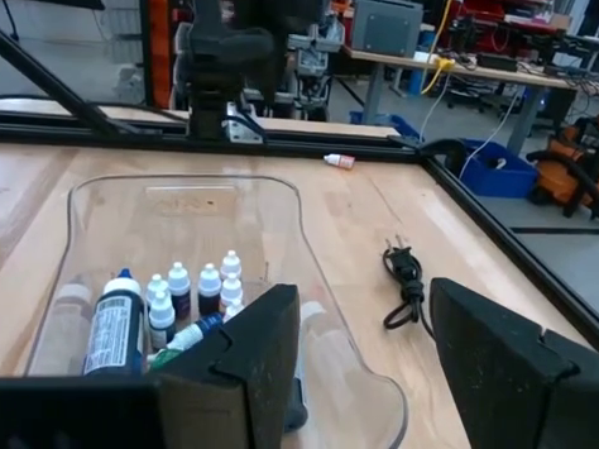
left or right the white cap seen at (x=207, y=277): left
the white cap seen at (x=207, y=277) distance along gripper axis: 19 centimeters
